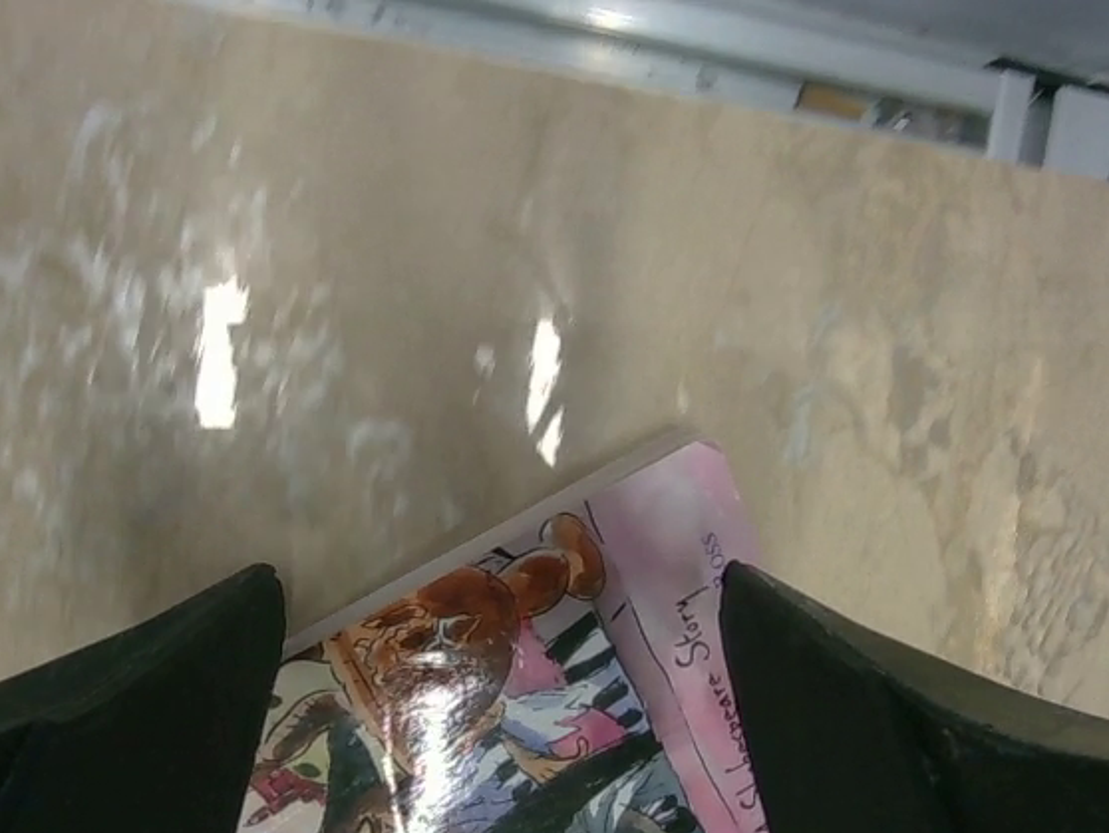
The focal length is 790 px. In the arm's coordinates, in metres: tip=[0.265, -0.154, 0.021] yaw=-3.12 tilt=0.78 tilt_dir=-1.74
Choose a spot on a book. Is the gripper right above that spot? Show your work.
Book: at (503, 740)
Going straight down, the gripper lands at: (492, 577)
Offset right in the image ≈ 0.002 m
Offset up in the image ≈ -0.034 m
Image right, in the arm's axes = (cos(yaw), sin(yaw)) = (cos(-3.12), sin(-3.12)) = (-1.000, -0.022)
Image up, in the arm's axes = (-sin(yaw), cos(yaw)) = (0.022, -1.000)
Move = offset right * image right + offset up * image up = 0.002 * (-1.000, -0.022) + (-0.034) * (0.022, -1.000) = (-0.003, 0.034) m
New position = tip + move = (0.265, -0.154) + (-0.003, 0.034) = (0.262, -0.120) m
Distance to move = sqrt((-0.003)^2 + 0.034^2) = 0.034 m
Lined up (within 0.02 m)? 0.034 >= 0.02, so no
